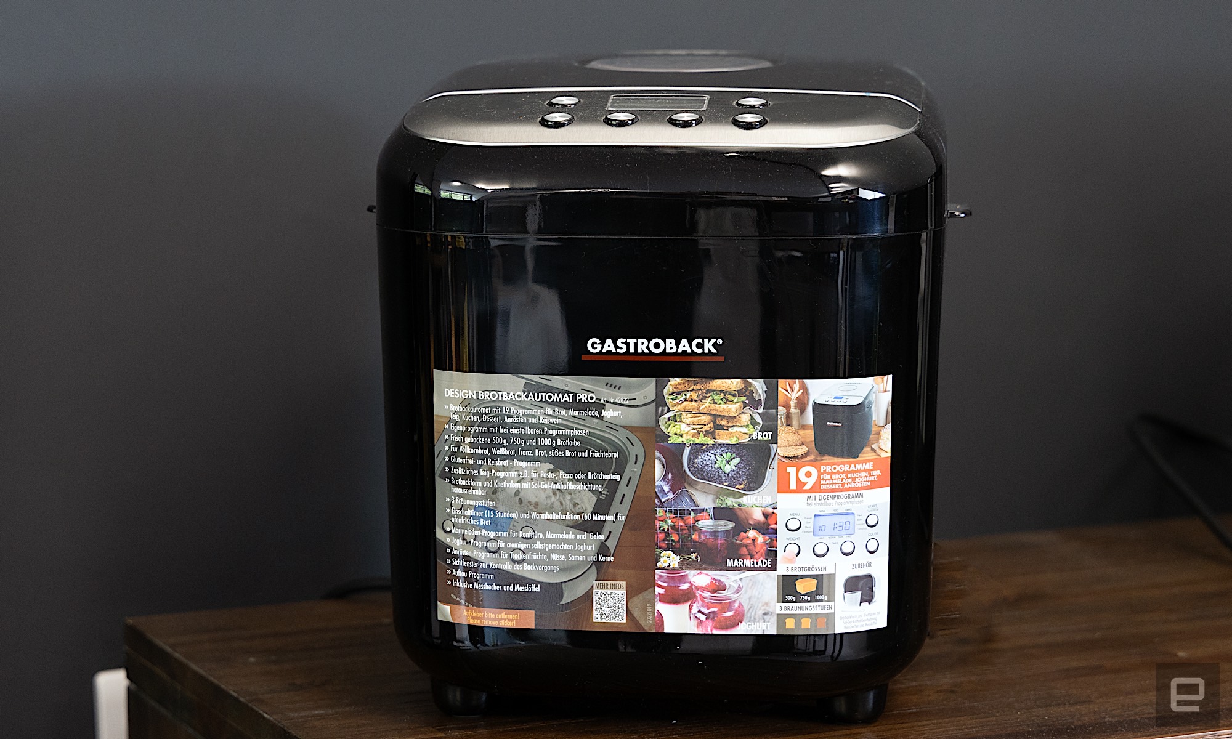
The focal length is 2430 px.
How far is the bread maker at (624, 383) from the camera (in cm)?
111.1
